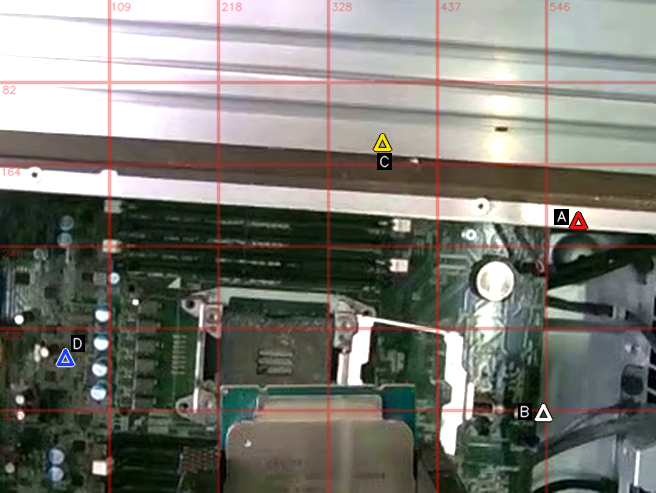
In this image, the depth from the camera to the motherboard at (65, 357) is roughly thirty-five centimetres.
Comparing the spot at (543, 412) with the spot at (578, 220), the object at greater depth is the spot at (543, 412).
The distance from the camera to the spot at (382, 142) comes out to thirty-eight centimetres.
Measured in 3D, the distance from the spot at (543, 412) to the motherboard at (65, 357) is twenty-seven centimetres.
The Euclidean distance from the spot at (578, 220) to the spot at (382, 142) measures eighteen centimetres.
